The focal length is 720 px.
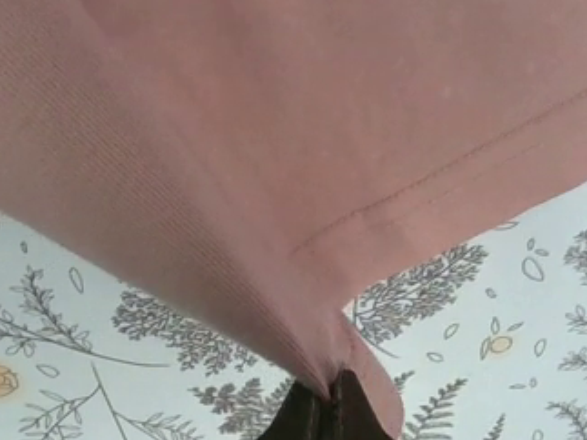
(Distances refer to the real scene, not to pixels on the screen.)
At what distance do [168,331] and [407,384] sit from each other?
0.268 feet

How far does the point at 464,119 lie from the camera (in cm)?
17.2

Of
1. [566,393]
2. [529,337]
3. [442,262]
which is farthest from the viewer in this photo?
[566,393]

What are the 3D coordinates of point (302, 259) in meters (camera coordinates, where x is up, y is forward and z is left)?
(-0.011, 0.190, -0.003)

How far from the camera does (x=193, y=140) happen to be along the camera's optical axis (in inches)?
6.64

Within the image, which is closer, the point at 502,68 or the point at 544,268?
the point at 502,68

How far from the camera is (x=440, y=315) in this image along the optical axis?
0.703 ft

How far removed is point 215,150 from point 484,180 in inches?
2.71

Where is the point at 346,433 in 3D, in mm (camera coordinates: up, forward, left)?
(-31, 101, -8)

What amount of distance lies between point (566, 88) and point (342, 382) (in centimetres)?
9.1

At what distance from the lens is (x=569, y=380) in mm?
240

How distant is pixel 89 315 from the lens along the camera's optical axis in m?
0.204

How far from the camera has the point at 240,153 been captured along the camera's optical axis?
173 millimetres

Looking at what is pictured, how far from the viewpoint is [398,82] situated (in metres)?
0.165

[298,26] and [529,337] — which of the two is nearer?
[298,26]

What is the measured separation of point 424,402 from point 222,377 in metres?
0.071

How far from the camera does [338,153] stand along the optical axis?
0.576 feet

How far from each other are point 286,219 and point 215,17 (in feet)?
0.175

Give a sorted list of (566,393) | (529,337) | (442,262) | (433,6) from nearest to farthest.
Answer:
(433,6)
(442,262)
(529,337)
(566,393)

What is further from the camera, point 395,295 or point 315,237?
point 395,295

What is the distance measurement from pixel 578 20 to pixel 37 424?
0.198m

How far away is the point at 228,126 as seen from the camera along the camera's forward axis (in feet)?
0.554

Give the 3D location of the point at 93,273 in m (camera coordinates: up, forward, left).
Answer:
(-0.015, 0.194, 0.054)
